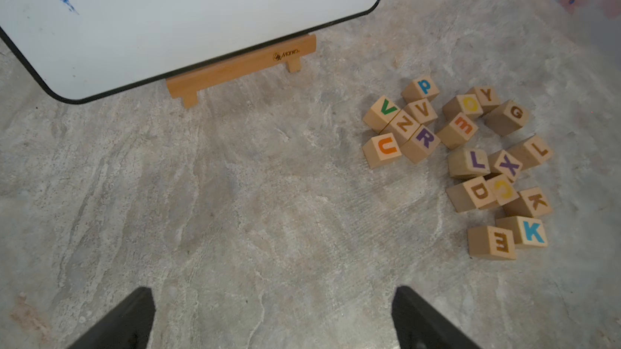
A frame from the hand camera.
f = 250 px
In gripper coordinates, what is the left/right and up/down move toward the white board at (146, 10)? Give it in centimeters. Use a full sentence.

Move the gripper 12.6 cm to the left and 9.5 cm up.

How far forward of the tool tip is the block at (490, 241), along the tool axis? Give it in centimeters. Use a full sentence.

The axial distance from the jaws to the block at (490, 241) is 14.2 cm.

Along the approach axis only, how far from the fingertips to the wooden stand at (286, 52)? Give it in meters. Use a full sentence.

Looking down the gripper's axis, the fingertips are behind the wooden stand at (286, 52) by 0.271 m.

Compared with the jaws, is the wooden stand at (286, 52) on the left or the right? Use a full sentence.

The side of the gripper that the wooden stand at (286, 52) is on is the right.

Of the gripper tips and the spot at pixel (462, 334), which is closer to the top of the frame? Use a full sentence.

The gripper tips are closer to the top edge than the spot at pixel (462, 334).

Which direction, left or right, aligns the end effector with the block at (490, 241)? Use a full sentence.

To bring the tool in line with the block at (490, 241), nudge it right.

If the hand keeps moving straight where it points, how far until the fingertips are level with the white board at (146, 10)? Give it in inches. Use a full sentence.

The white board at (146, 10) lies ahead of the gripper tips, along the gripper axis, by 8.6 in.

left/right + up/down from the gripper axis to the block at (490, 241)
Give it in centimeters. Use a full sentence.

The gripper should go 23.8 cm to the right and 11.7 cm down.

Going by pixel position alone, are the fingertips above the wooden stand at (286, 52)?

No.

